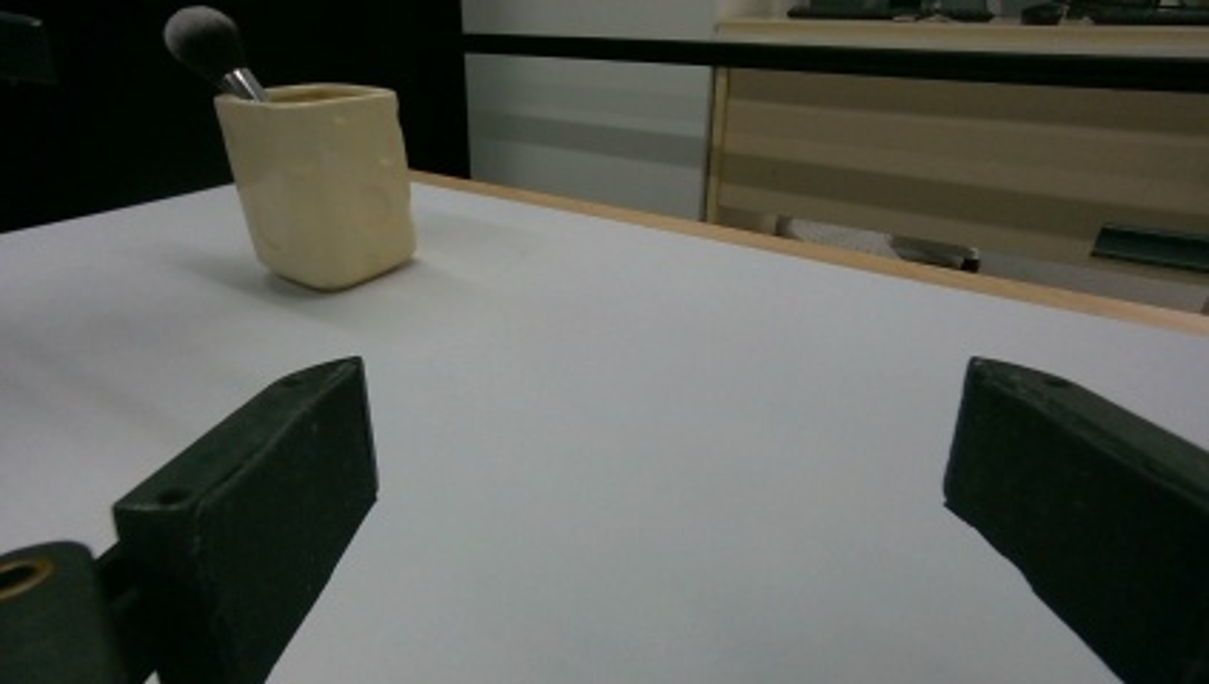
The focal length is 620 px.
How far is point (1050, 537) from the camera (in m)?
0.071
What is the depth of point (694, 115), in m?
1.467
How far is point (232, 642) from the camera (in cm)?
6.2
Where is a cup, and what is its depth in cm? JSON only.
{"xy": [317, 155], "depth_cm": 33.8}
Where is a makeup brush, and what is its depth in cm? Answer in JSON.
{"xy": [198, 32], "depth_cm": 33.1}
